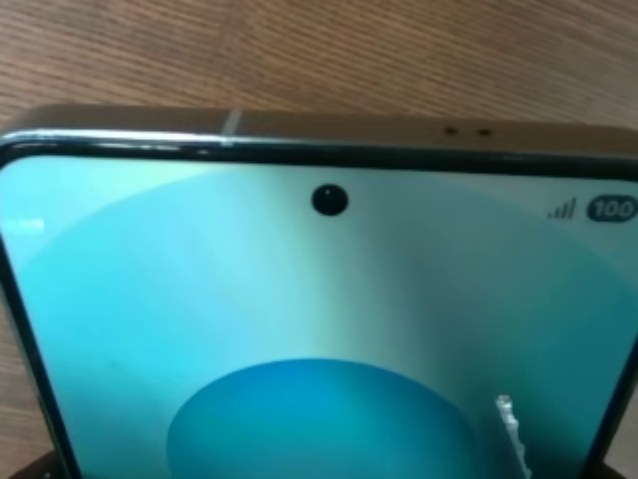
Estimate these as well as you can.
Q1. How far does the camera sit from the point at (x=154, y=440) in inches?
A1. It's roughly 3.2 inches from the lens.

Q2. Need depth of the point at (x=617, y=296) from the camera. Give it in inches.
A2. Its depth is about 2.7 inches.

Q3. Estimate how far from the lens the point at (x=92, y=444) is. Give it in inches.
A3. The camera is 3.3 inches from the point at (x=92, y=444).

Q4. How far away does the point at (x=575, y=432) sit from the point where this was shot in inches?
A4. Around 3.1 inches.

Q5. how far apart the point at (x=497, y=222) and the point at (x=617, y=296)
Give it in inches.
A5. My estimate is 0.7 inches.

